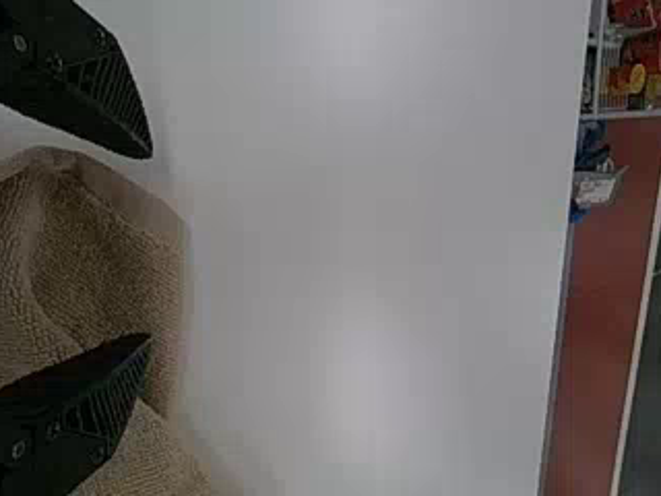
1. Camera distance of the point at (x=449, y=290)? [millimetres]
356 mm
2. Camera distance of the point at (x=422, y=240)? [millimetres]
328 mm
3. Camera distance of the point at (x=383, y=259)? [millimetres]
311 mm
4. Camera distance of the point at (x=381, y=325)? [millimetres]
322 mm
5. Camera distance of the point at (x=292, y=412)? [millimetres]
294 mm
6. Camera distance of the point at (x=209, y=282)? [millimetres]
243 mm
